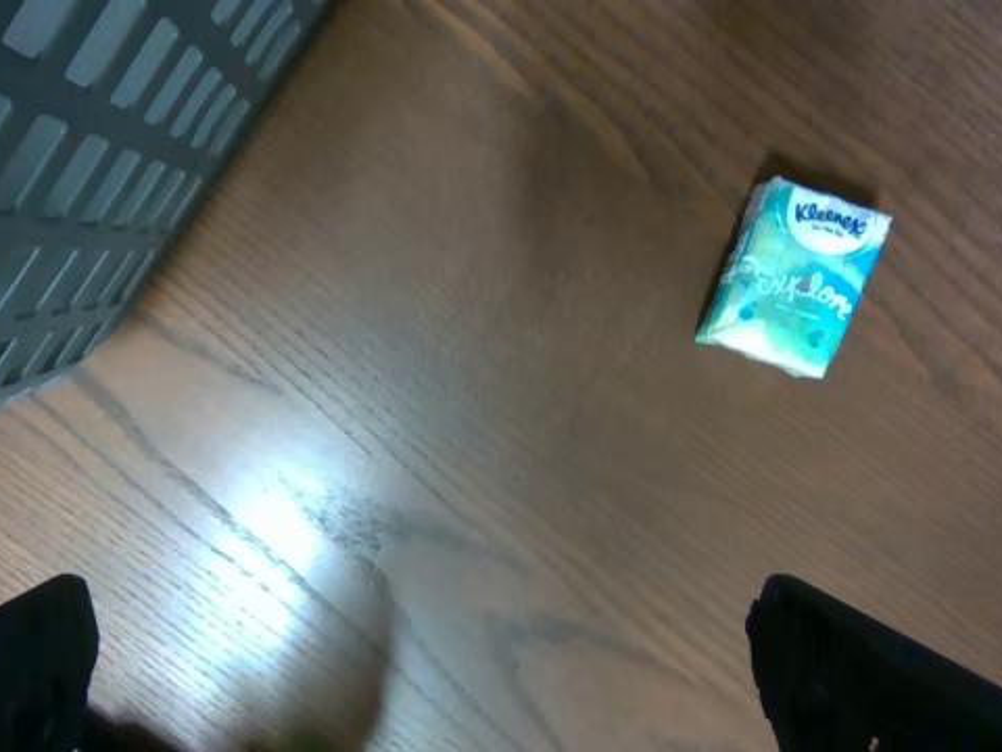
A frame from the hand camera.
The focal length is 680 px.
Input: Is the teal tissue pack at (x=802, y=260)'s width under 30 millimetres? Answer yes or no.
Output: No.
